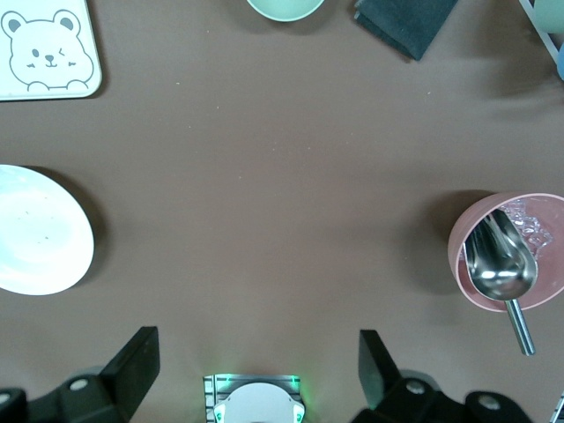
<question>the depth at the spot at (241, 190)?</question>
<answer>55.5 centimetres</answer>
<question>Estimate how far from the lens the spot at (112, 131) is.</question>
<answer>51.7 centimetres</answer>
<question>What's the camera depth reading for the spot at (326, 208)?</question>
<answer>56.9 centimetres</answer>
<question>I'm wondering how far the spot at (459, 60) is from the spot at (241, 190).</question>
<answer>37.9 centimetres</answer>
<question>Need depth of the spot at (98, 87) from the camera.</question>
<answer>49.0 centimetres</answer>
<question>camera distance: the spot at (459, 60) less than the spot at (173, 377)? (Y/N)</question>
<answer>Y</answer>
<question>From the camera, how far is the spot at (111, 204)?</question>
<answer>55.8 centimetres</answer>
